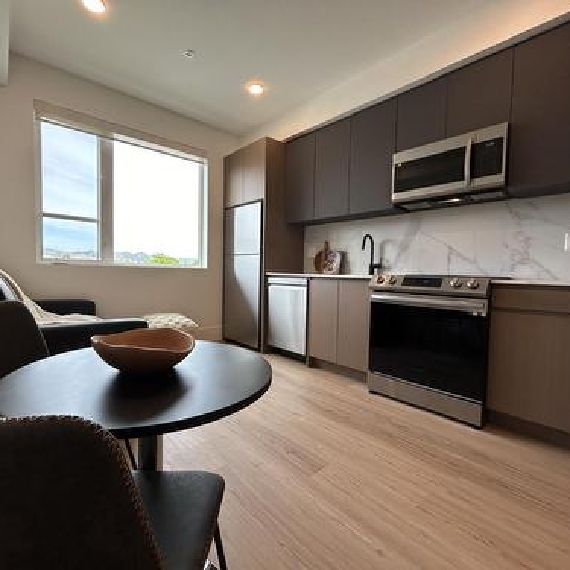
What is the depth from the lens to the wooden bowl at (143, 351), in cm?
84.3
